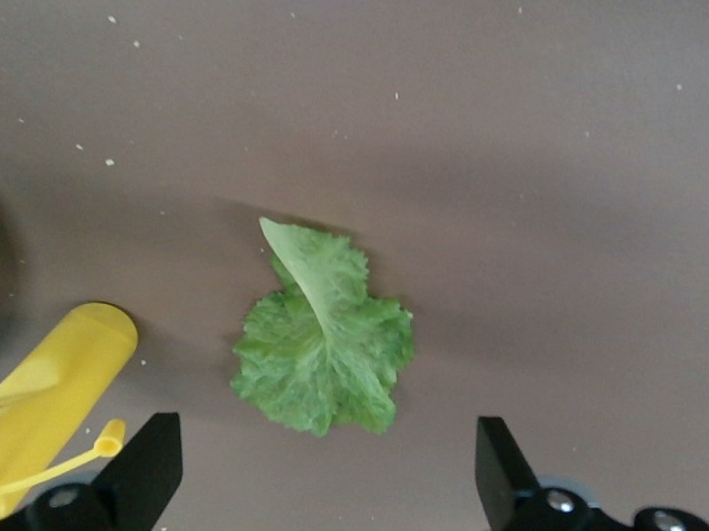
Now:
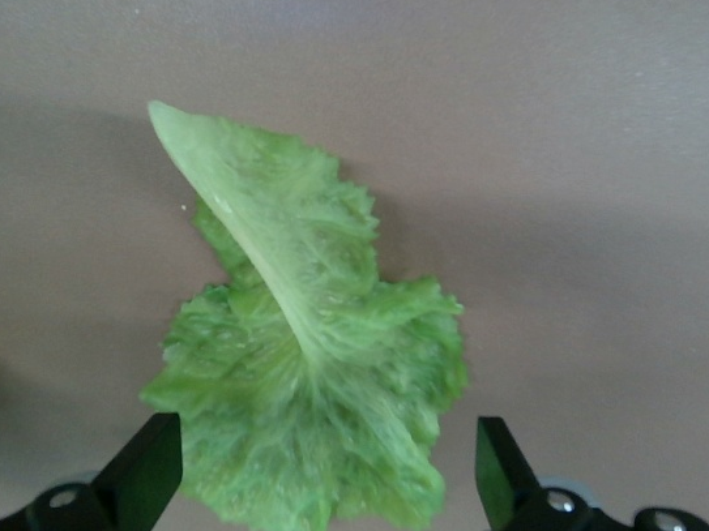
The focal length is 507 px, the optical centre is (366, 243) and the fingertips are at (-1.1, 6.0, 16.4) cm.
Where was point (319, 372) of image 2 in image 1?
[331, 345]
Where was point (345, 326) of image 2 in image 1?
[347, 323]
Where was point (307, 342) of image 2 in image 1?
[326, 329]
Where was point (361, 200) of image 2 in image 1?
[360, 259]
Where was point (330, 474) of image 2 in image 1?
[332, 399]
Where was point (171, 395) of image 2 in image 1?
[249, 351]
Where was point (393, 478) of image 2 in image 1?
[367, 403]
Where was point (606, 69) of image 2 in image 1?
[504, 189]
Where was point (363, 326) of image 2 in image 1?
[357, 324]
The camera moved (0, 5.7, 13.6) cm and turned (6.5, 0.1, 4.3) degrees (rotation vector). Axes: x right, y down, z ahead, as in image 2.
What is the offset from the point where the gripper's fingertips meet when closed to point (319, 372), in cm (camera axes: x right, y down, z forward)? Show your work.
Match in image 1: (331, 345)
Lens distortion: small
With the camera's turn undone = (331, 345) rotated by (-6.5, -0.1, -4.3) degrees = (339, 409)
Parallax in y = 409 − 372 = 37 px
Pixels from centre = 409 − 243 = 166 px
Depth = (focal length × move down − pixels from centre × move ahead) / parallax = (507 × 5.7 − 166 × 13.6) / 37 = (2889.9 − 2257.6) / 37 = 632.3 / 37 = 17.1 cm
Right of the camera = (x − centre x) × depth / focal length = (319 − 366) × 17.1 / 507 = -1.6 cm
Down from the camera = (y − centre y) × depth / focal length = (372 − 243) × 17.1 / 507 = 4.4 cm
From the fingertips = (right, down, depth) − fingertips = (-1.6, 4.4, 17.1) − (-1.1, 6.0, 16.4) = (-0.5, -1.6, 0.7) cm
Between the fingers? maybe
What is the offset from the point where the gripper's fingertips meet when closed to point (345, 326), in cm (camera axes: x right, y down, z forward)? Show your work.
Match in image 1: (347, 323)
Lens distortion: small
With the camera's turn undone = (347, 323) rotated by (-6.5, -0.1, -4.3) degrees = (354, 385)
Parallax in y = 385 − 326 = 59 px
Pixels from centre = 385 − 243 = 142 px
Depth = (focal length × move down − pixels from centre × move ahead) / parallax = (507 × 5.7 − 142 × 13.6) / 59 = (2889.9 − 1931.2) / 59 = 958.7 / 59 = 16.2 cm
Right of the camera = (x − centre x) × depth / focal length = (345 − 366) × 16.2 / 507 = -0.7 cm
Down from the camera = (y − centre y) × depth / focal length = (326 − 243) × 16.2 / 507 = 2.7 cm
From the fingertips = (right, down, depth) − fingertips = (-0.7, 2.7, 16.2) − (-1.1, 6.0, 16.4) = (0.4, -3.3, -0.2) cm
Between the fingers? no
